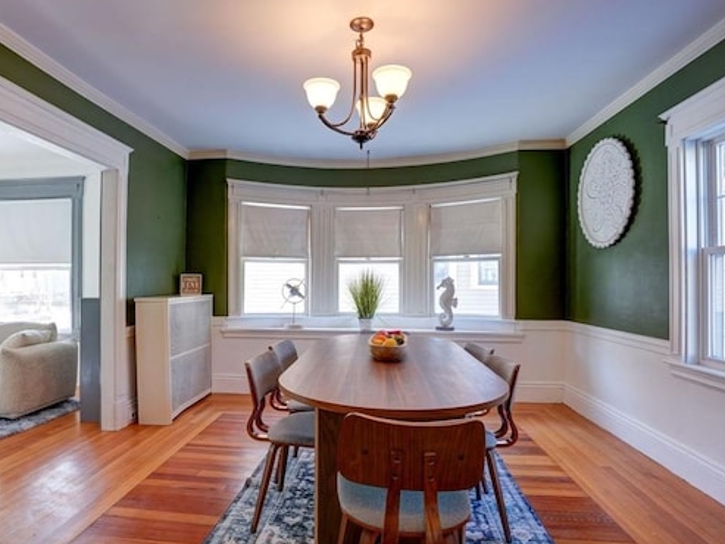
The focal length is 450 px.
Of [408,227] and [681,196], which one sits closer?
[681,196]

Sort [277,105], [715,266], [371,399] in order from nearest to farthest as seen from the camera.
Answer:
1. [371,399]
2. [715,266]
3. [277,105]

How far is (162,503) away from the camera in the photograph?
2.24 meters

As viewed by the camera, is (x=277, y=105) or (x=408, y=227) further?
(x=408, y=227)

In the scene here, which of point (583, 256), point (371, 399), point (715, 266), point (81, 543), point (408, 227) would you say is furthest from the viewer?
point (408, 227)

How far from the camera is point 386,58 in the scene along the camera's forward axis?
2733mm

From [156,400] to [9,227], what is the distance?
2915 millimetres

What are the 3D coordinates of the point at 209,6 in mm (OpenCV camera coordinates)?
(-738, -1270, 2145)

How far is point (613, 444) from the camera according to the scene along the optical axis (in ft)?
11.0

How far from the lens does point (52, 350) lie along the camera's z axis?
152 inches

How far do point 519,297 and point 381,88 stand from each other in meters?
2.93

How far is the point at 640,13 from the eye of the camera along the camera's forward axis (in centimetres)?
240

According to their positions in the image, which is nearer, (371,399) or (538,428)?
(371,399)

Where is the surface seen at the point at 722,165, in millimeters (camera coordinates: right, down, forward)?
(2028, -600, 2782)

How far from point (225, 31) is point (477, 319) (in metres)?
3.46

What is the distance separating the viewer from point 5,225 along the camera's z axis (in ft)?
15.2

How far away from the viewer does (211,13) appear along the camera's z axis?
2.20 meters

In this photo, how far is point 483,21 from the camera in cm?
238

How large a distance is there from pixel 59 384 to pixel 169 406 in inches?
51.2

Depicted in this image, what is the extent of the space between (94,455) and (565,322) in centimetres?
407

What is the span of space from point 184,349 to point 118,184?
1474 mm

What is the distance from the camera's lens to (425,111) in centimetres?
357

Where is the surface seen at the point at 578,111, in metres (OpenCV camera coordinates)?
(1.66, -1.24, 3.71)
